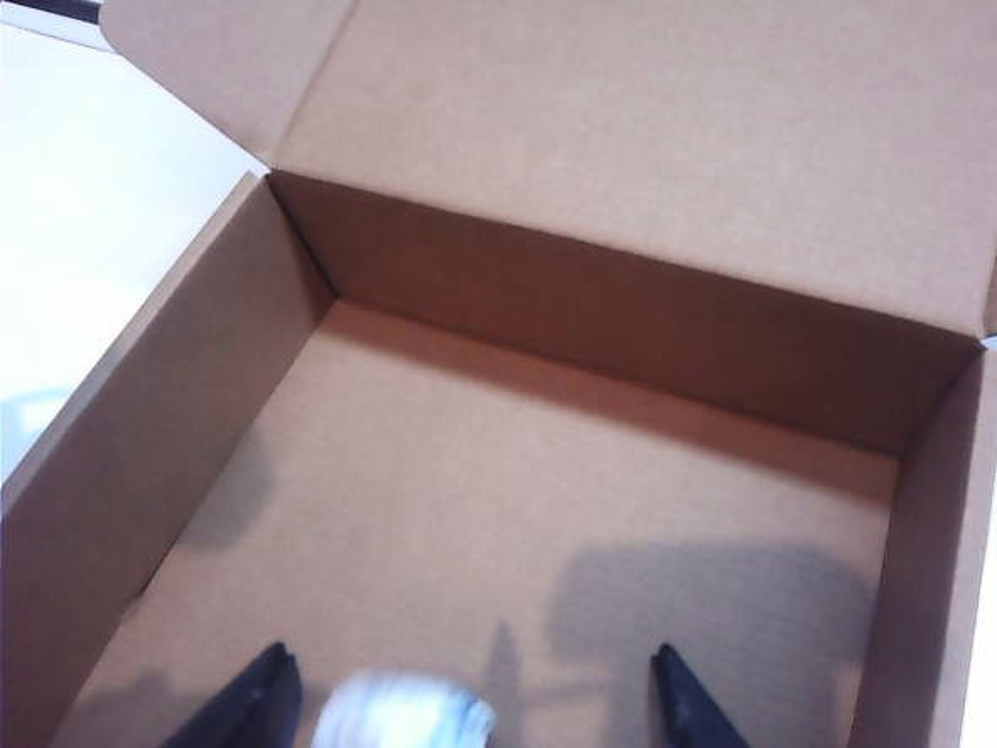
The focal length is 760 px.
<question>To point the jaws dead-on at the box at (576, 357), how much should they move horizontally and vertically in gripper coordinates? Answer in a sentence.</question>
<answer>To line the gripper up with the box at (576, 357) in its own frame, it should move 14mm right and 40mm down.</answer>
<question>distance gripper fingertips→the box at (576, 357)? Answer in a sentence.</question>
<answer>The distance separating the box at (576, 357) from the fingertips is 154mm.</answer>
